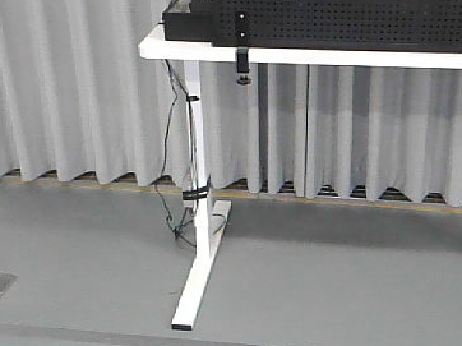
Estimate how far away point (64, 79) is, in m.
2.425
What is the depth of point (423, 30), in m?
1.456
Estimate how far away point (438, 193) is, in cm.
240.5
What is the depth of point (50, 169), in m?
2.628
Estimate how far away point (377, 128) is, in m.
2.270
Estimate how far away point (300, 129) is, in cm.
231.0
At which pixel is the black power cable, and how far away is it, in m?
(176, 90), 2.284 m
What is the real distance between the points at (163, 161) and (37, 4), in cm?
73.9
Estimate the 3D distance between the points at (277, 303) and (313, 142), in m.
0.636
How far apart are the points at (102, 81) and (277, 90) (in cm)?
66.6
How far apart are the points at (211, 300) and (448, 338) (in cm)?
72.9
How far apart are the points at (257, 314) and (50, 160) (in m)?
1.241
